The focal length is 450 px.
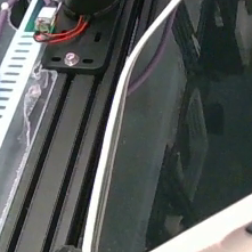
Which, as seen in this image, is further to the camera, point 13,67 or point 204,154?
point 13,67

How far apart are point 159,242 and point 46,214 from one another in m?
0.326

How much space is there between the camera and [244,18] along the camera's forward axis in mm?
83

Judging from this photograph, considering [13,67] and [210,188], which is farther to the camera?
[13,67]

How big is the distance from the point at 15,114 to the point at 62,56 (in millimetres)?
79

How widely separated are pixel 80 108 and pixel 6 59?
0.116 m

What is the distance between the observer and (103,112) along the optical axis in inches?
17.06

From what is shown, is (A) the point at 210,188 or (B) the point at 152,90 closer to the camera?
(A) the point at 210,188

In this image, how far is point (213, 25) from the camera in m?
0.093

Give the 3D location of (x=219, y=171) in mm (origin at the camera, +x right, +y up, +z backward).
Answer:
(14, -7, -65)

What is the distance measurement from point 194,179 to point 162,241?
0.035 feet

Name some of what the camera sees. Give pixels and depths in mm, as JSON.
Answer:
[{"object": "cream-white case", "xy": [217, 244], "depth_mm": 57}]

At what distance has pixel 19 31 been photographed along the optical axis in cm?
51.2

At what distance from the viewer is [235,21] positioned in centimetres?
8.6

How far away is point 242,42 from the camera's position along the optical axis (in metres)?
0.079

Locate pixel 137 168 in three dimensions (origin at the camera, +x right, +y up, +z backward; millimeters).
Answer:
(2, -9, -91)

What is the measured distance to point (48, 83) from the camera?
0.460 meters

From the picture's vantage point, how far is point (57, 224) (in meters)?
0.380
